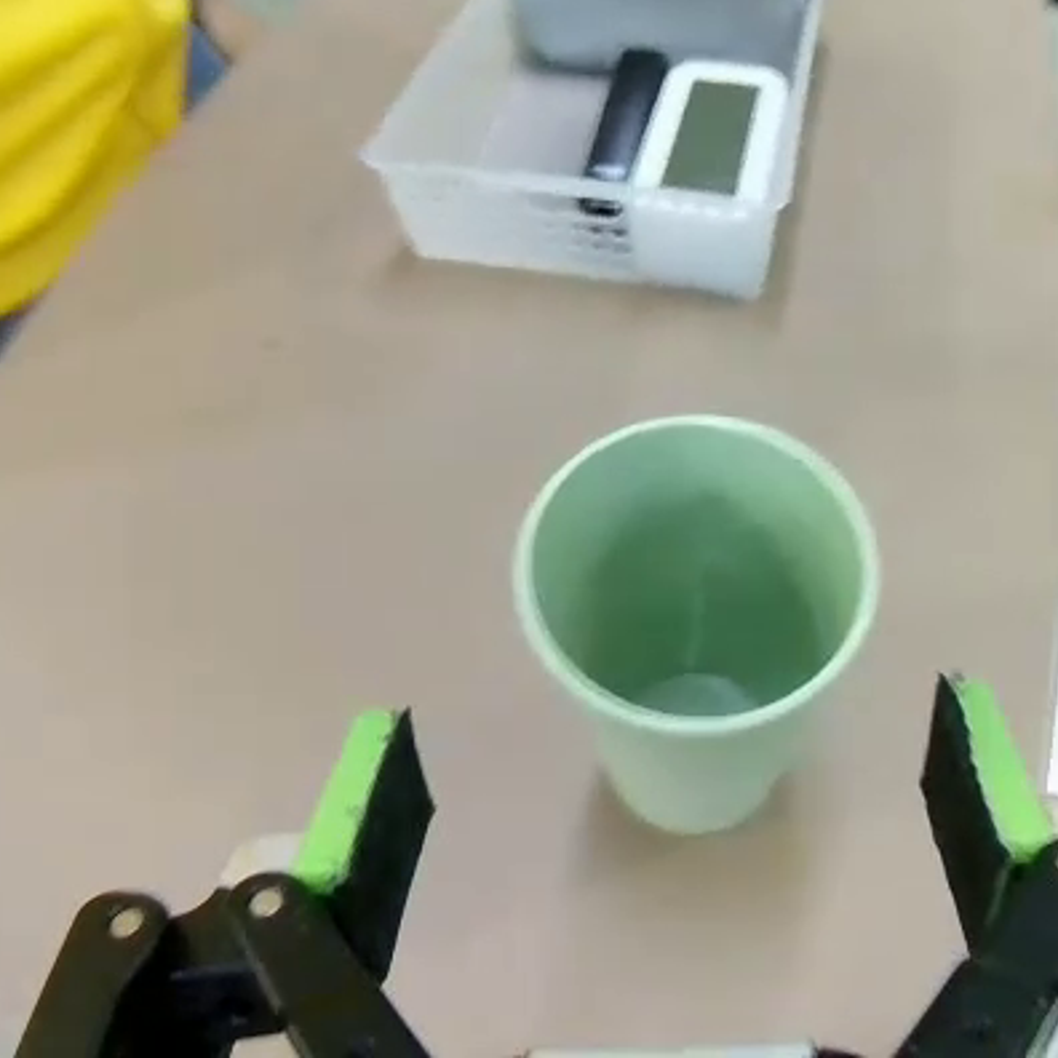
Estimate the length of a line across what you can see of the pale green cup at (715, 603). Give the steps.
Real size: about 8.7 cm
Opposite edges: (564, 692), (866, 516)
Size in pixels = sqrt((866 - 564)^2 + (692 - 516)^2) = 350 px
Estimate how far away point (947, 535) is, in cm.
41.0
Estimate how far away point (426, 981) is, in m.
0.317
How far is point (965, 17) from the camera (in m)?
0.656
